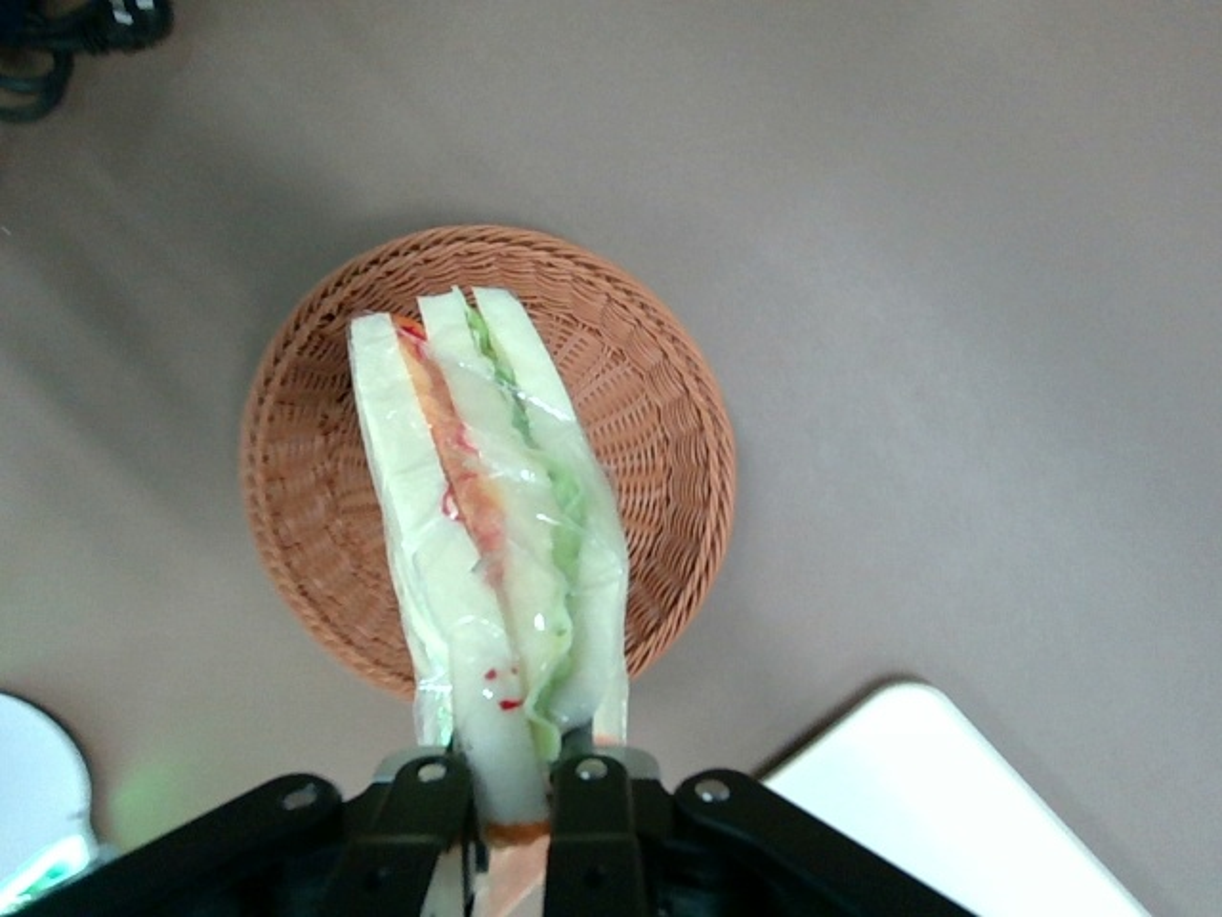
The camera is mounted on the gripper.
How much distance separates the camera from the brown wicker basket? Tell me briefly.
Depth: 46.2 centimetres.
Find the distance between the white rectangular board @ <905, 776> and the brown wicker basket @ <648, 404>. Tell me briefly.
About 31.4 centimetres.
